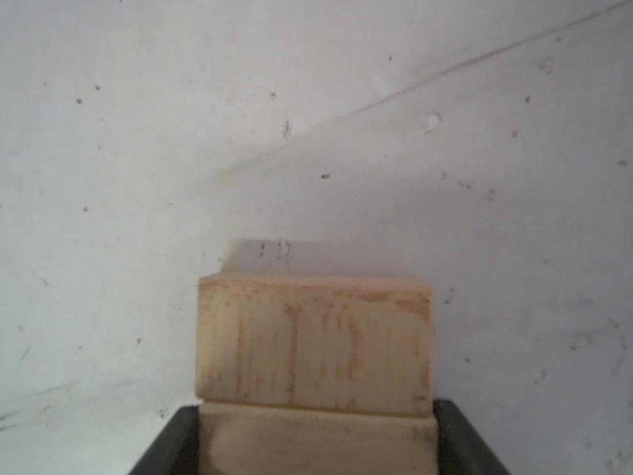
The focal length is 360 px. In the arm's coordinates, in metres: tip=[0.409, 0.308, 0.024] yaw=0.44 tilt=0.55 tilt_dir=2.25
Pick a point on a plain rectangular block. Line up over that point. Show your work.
Plain rectangular block: pixel (316, 465)
Spot straight below the gripper: (315, 426)
Error right in the picture ≈ 0.002 m
Error up in the picture ≈ -0.002 m
Picture right, in the arm's axes = (cos(yaw), sin(yaw)) = (cos(0.44), sin(0.44)) = (0.905, 0.426)
Picture up, in the arm's axes = (-sin(yaw), cos(yaw)) = (-0.426, 0.905)
Move = error right × picture right + error up × picture up = 0.002 × (0.905, 0.426) + (-0.002) × (-0.426, 0.905) = (0.003, -0.001) m
Goal = tip + move = (0.409, 0.308) + (0.003, -0.001) = (0.412, 0.307) m
Length of the move = √(0.003² + (-0.001)²) = 0.003 m
Already lined up (within 0.02 m)? 0.003 < 0.02, so yes
